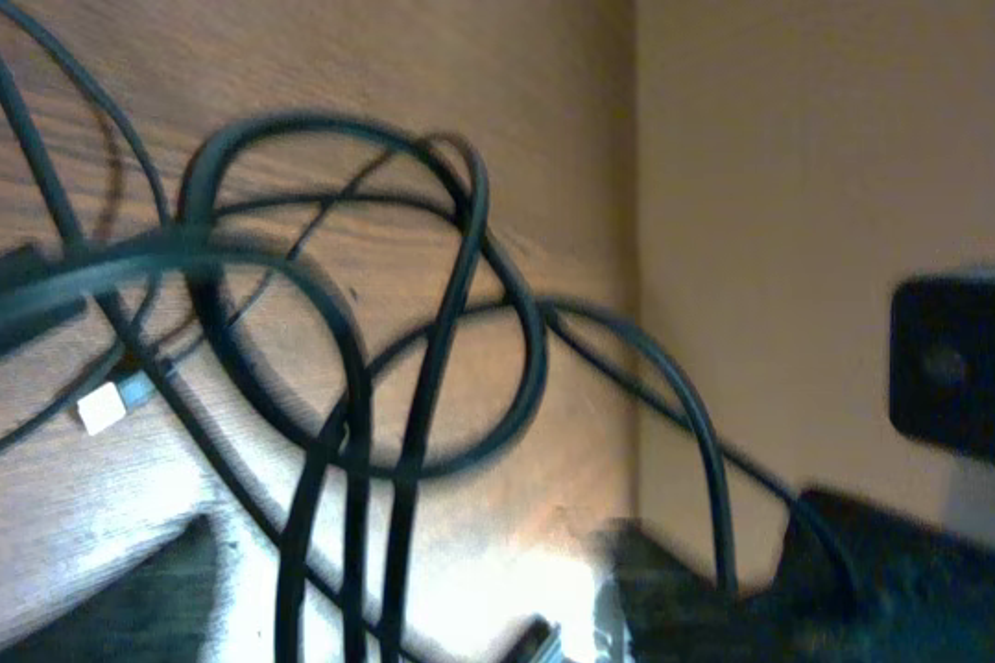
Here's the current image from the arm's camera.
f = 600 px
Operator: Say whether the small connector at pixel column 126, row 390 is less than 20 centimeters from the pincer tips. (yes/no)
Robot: yes
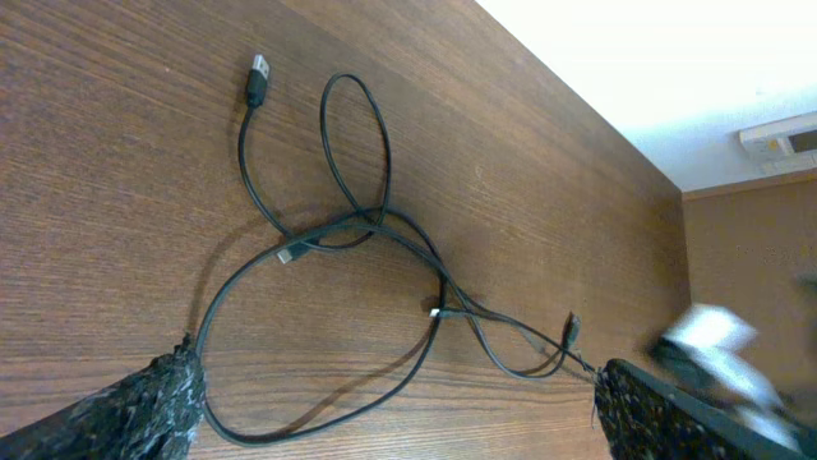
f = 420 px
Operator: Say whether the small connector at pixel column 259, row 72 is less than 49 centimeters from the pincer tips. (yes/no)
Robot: yes
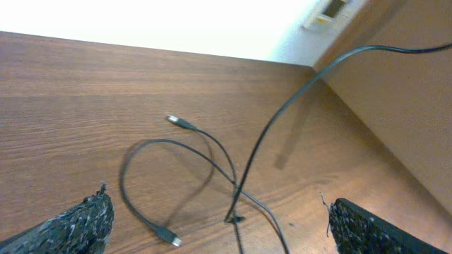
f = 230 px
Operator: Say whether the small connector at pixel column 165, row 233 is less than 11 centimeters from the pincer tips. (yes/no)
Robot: no
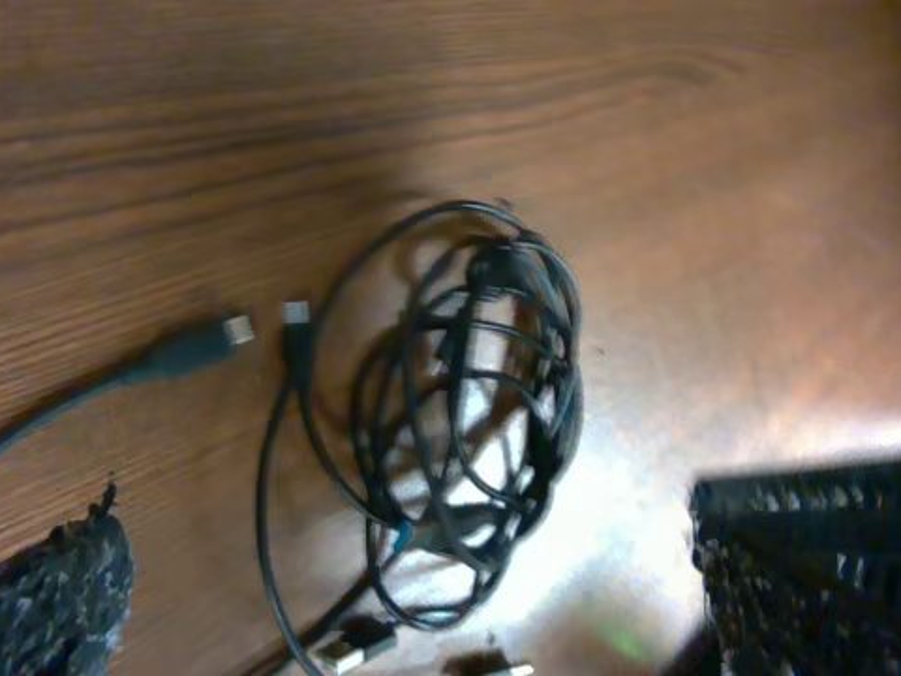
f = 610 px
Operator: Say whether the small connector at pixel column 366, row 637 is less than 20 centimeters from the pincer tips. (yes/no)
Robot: yes
